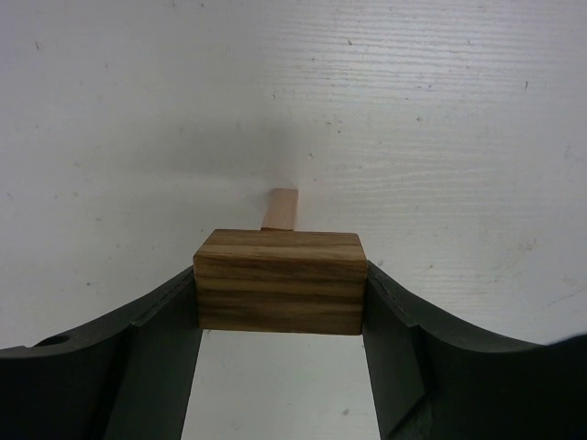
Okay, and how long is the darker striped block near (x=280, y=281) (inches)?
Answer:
2.3
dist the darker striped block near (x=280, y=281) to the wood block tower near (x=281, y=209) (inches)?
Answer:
3.0
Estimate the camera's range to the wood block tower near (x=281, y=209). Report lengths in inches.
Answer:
7.7
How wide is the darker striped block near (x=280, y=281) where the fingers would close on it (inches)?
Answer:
1.5
